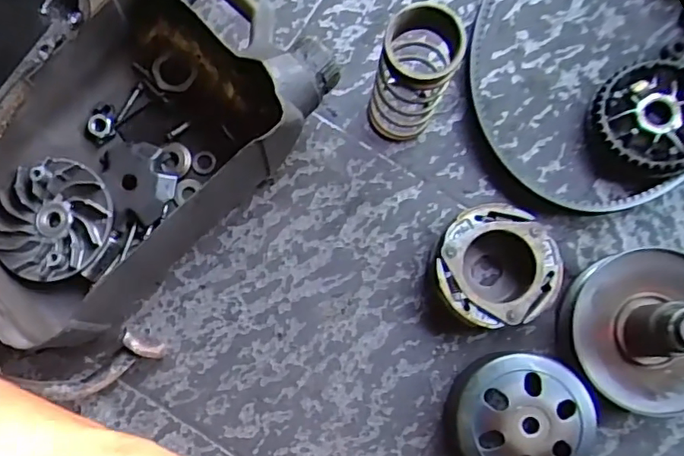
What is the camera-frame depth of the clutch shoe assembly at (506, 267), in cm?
49.8
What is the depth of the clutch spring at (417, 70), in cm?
46.6
